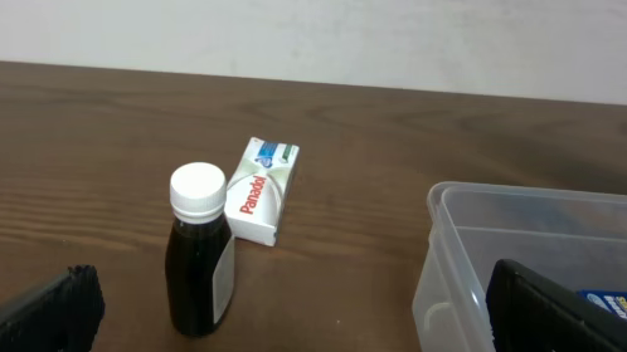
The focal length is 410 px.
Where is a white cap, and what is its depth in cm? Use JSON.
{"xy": [197, 180], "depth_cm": 21.8}
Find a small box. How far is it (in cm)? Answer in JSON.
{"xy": [258, 187], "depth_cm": 34.7}
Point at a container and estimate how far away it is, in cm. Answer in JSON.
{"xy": [599, 240], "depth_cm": 26.6}
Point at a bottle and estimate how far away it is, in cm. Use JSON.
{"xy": [199, 257], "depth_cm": 22.3}
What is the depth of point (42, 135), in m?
0.447
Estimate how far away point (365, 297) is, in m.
0.298
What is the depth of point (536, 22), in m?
0.564
